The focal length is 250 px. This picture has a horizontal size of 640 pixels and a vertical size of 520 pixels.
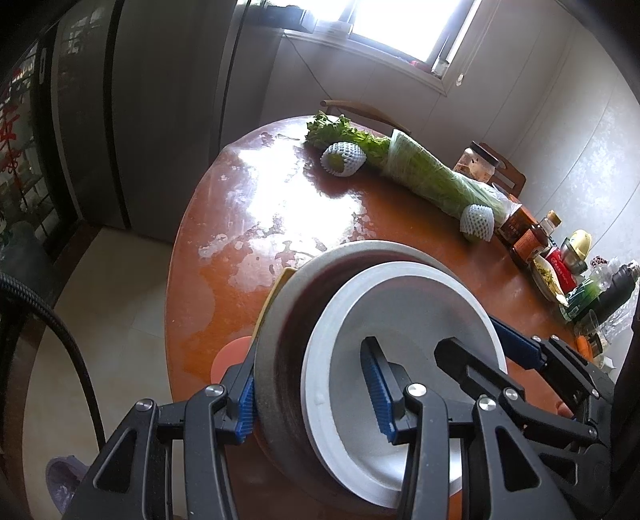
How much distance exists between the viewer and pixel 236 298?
18.3 centimetres

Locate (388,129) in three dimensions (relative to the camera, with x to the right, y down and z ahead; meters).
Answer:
(0.379, -0.808, 1.114)

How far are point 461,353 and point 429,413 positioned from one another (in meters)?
0.052

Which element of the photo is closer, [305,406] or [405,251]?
[305,406]

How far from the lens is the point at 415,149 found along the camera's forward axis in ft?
1.088

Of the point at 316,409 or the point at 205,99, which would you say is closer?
the point at 316,409

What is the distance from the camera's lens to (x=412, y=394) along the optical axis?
75 millimetres

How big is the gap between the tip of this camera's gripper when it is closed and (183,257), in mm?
140

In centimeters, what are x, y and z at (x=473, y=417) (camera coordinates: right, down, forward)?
(5.4, 4.8, 6.3)

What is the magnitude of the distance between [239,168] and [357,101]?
114.1cm

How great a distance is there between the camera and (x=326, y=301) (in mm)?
108

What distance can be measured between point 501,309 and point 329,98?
1.265m

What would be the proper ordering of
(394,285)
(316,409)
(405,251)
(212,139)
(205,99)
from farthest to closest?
(212,139) > (205,99) > (405,251) > (394,285) > (316,409)

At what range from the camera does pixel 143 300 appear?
86.6cm

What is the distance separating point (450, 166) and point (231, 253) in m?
1.547

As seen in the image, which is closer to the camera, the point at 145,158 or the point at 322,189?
the point at 322,189

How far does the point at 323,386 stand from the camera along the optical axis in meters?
0.074

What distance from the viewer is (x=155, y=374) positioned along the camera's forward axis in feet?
2.376

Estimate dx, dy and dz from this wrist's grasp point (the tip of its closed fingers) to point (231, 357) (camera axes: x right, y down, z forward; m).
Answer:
(-0.050, 0.011, 0.001)

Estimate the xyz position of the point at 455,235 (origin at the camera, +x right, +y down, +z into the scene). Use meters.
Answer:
(0.232, -0.073, 0.365)

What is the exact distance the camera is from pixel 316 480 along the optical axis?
75mm

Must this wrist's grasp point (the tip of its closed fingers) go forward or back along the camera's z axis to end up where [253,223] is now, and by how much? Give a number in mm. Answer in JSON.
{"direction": "forward", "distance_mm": 106}

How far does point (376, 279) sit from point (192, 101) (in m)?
0.804

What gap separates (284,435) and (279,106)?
140.5 cm

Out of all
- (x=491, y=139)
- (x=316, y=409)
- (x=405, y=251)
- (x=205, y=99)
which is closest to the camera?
(x=316, y=409)

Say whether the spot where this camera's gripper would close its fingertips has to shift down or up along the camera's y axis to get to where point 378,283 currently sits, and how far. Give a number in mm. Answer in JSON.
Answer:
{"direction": "up", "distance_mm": 33}

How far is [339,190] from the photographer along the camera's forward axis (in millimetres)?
324
